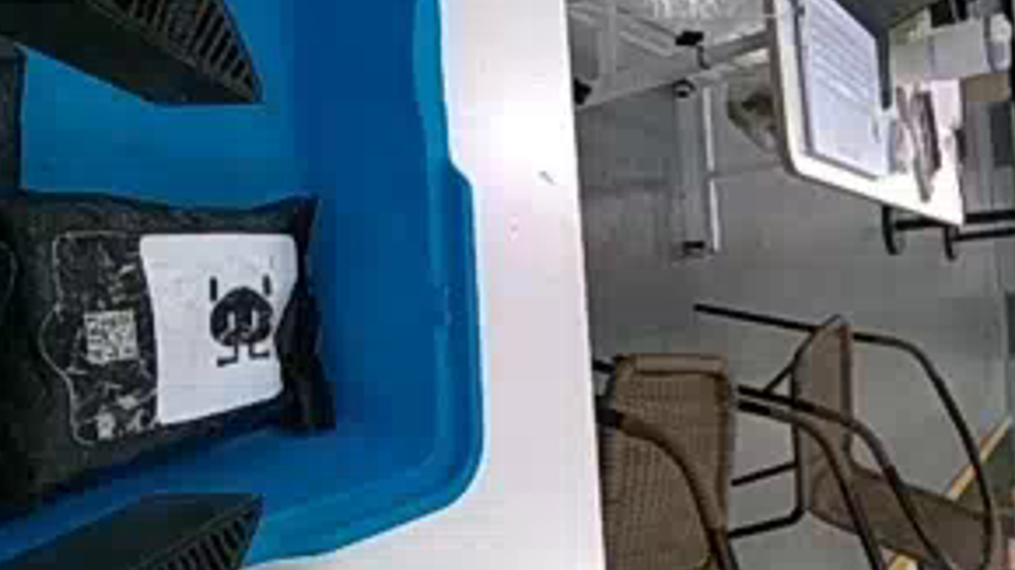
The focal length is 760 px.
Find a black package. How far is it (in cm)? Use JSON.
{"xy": [155, 337], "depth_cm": 21.6}
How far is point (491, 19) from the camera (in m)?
0.427
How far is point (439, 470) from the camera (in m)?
0.271
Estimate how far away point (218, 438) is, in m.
0.272
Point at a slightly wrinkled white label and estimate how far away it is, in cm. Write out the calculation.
Position in the image: (222, 274)
Edges: (218, 236), (218, 410)
Apparent size = 410 - 236 = 174 px
Physical size ≈ 5.5 cm
Distance = focal length × physical size / apparent size = 760 × 5.5 / 174 = 24.0 cm
